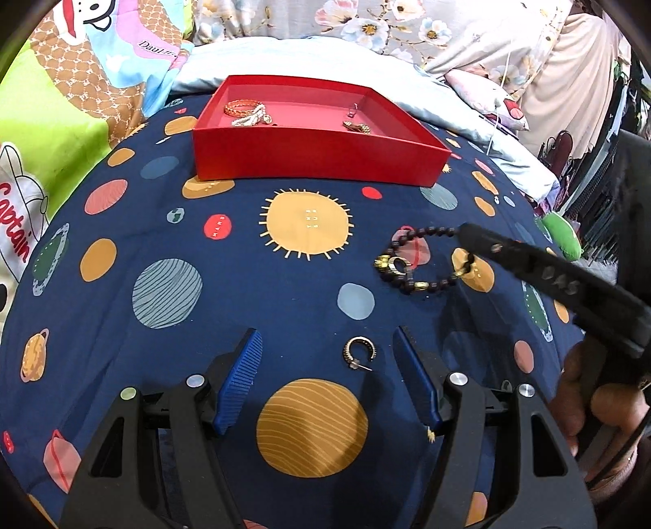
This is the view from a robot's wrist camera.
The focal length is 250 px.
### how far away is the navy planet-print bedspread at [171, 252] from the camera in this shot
5.6 inches

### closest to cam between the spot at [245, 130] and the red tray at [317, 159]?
the spot at [245, 130]

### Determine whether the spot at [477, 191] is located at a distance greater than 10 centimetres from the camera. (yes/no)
yes

